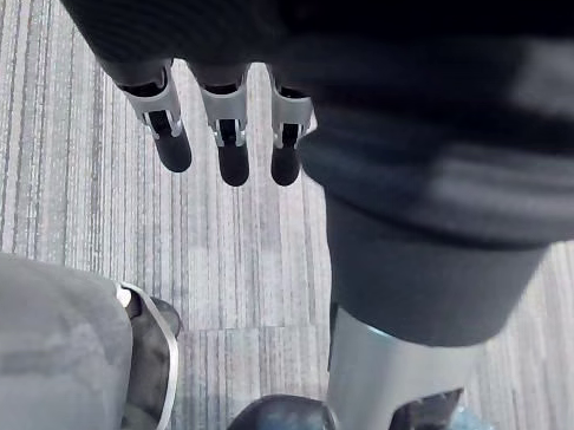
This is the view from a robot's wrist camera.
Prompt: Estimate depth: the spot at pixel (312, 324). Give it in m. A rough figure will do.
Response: 0.53 m

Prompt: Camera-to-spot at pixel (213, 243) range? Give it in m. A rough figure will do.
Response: 0.50 m

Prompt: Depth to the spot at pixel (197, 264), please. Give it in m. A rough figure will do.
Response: 0.48 m

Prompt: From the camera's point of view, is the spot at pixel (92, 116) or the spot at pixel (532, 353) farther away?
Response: the spot at pixel (532, 353)

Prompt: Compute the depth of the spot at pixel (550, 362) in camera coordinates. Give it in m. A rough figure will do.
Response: 0.76 m

